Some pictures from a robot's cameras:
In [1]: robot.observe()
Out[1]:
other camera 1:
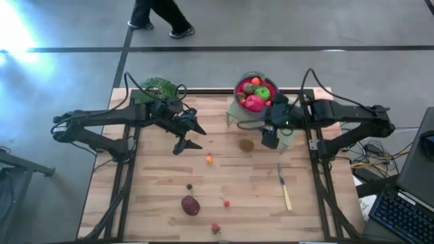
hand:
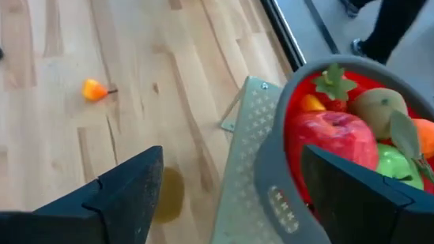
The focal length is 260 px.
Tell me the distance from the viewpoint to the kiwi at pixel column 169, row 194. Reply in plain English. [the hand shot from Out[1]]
0.350 m from the camera.

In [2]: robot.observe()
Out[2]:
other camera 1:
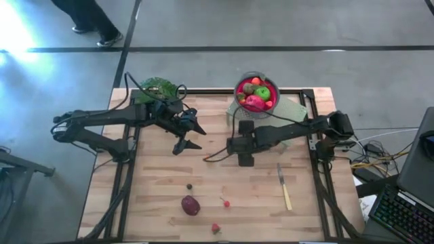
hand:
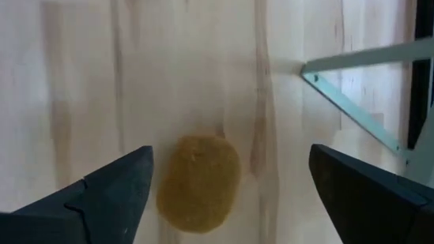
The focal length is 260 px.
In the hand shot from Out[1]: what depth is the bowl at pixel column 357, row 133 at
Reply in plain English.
Roughly 0.192 m from the viewpoint.

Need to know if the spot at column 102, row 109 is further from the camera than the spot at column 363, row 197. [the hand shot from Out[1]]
Yes

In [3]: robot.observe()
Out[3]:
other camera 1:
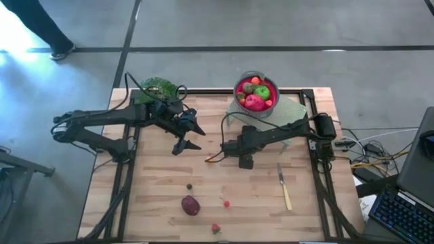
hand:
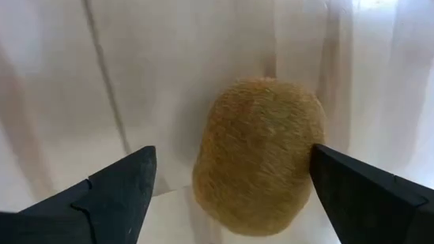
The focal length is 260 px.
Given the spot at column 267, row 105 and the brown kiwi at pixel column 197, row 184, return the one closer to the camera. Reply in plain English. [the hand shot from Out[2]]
Going with the brown kiwi at pixel column 197, row 184.

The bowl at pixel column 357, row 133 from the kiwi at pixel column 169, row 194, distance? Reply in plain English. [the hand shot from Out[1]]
Approximately 0.247 m.

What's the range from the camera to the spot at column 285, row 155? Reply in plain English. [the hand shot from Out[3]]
0.102 m, roughly.

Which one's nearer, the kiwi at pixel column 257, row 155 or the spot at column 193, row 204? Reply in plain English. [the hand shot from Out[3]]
The kiwi at pixel column 257, row 155, by the look of it.

